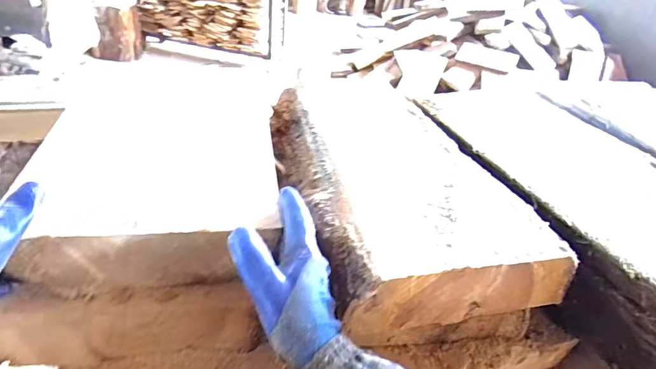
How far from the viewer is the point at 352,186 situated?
1.681 feet

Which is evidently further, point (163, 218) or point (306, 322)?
point (163, 218)

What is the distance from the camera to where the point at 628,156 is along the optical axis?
67.1cm

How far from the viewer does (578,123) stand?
2.519 feet

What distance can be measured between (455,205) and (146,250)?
33.3 cm

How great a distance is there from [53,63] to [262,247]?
98.13 inches

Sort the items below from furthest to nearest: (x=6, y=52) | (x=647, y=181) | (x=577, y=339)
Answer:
(x=6, y=52) > (x=647, y=181) > (x=577, y=339)

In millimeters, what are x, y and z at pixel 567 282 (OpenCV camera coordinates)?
(256, 105, 462)

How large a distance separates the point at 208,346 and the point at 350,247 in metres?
0.194

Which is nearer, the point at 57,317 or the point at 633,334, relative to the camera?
the point at 57,317

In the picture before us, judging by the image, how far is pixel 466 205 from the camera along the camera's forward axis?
1.636ft

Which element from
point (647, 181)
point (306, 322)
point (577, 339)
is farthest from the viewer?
point (647, 181)

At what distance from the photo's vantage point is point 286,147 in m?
0.683

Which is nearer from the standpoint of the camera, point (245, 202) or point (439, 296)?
point (439, 296)

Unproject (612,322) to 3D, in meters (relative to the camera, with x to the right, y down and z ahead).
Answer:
(0.328, 0.159, 0.500)

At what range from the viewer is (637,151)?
2.188 feet

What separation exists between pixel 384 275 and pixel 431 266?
5.0cm

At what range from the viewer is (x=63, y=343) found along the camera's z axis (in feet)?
1.419

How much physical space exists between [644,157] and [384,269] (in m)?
0.513

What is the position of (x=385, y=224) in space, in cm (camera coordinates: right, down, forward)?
(6.1, 4.2, 45.9)

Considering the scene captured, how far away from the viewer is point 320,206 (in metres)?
0.476

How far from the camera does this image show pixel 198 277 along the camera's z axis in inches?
17.84

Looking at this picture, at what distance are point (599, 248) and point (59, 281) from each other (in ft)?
1.827
